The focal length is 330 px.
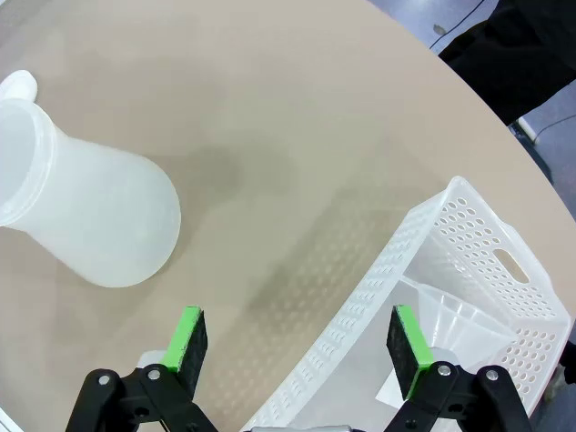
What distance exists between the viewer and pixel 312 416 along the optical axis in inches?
9.74

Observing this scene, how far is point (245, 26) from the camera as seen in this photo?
0.288 meters

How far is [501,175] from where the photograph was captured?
0.318 m

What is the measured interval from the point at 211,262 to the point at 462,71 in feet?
2.677

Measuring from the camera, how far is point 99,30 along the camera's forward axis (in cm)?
26.3

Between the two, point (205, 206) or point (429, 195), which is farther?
point (429, 195)

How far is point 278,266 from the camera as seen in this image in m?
0.262

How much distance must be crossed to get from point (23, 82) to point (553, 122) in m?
2.306

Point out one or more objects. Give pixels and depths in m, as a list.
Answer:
- conical flask [88, 216]: 0.127 m

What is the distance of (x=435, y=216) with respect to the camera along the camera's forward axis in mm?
213

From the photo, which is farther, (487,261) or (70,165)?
(487,261)

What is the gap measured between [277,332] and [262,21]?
0.293m

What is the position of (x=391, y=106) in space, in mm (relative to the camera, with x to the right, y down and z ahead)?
(102, -108, 302)

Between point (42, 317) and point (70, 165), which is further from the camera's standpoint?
point (42, 317)

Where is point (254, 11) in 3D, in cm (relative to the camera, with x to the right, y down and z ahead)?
(-3.5, -21.0, 29.2)

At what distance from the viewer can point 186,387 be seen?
0.328ft

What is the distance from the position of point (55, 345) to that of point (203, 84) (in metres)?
0.267

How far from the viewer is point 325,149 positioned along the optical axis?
0.283 meters
